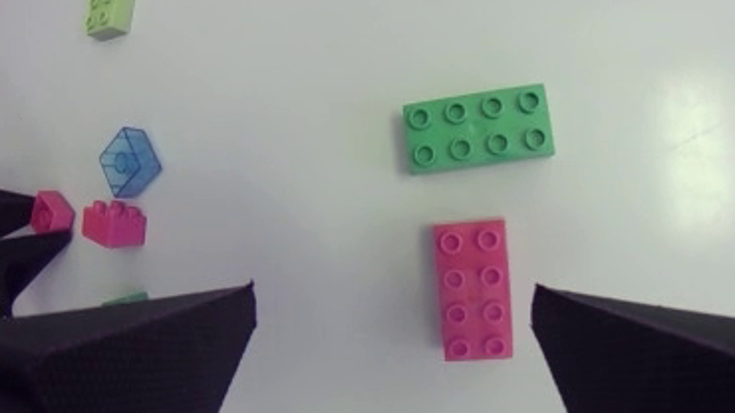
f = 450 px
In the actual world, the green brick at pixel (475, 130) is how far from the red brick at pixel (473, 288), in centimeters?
Approximately 6.8 cm.
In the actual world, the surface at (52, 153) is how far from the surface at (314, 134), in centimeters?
Approximately 24.3 cm.
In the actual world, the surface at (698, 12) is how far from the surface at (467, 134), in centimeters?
Approximately 13.9 cm.
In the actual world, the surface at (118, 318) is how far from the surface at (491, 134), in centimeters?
Approximately 15.6 cm.
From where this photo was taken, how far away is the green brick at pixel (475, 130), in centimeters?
Maybe 18.7 cm.
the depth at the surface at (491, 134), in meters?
Estimated at 0.182 m.
